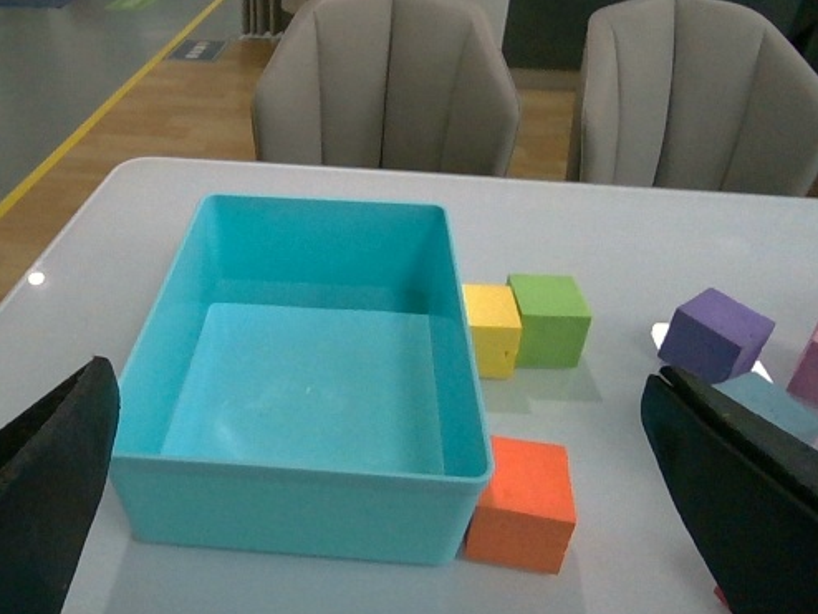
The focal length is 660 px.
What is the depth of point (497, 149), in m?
0.986
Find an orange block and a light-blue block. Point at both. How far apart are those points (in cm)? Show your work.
Orange block: pixel (524, 518), depth: about 40.9 cm
Light-blue block: pixel (764, 398), depth: about 49.3 cm
Gap in the image plane: about 21.5 cm
Depth gap = 49.3 - 40.9 = 8.4 cm
Distance = sqrt(gap in the image plane^2 + depth gap^2) = sqrt(21.5^2 + 8.4^2) = 23.1 cm
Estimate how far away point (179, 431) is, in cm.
53.6
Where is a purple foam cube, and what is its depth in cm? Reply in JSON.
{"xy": [716, 340], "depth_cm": 55.3}
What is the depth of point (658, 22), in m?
0.997
